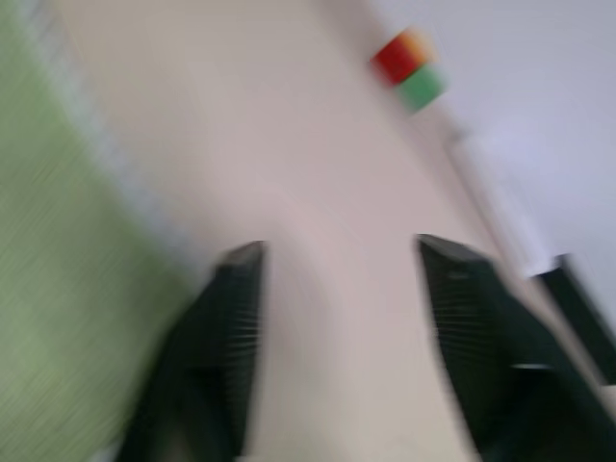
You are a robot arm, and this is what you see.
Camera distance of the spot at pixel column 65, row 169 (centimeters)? I'd estimate 13.6 cm.
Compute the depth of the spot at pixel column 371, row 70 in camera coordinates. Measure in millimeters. That's 437 mm.
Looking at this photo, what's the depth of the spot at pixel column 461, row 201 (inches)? That's 16.9 in.
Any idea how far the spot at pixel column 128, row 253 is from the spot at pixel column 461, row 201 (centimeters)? Looks like 38.3 cm.
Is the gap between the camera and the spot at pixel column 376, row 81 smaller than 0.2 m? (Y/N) N
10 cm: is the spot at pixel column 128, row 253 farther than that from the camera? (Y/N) Y
